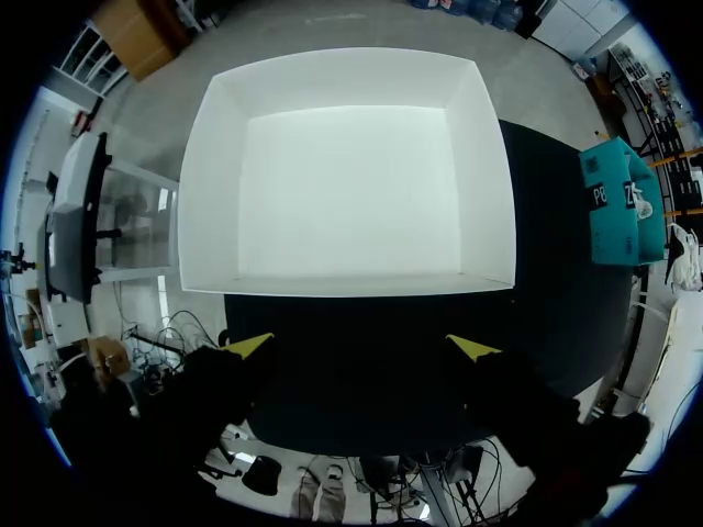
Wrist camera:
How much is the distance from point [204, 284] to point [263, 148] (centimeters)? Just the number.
24.7
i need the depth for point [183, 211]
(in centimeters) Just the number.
21.3
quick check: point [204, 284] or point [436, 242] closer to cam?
point [204, 284]
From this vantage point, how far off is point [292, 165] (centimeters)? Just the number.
34.7
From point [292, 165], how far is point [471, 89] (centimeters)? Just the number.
30.5
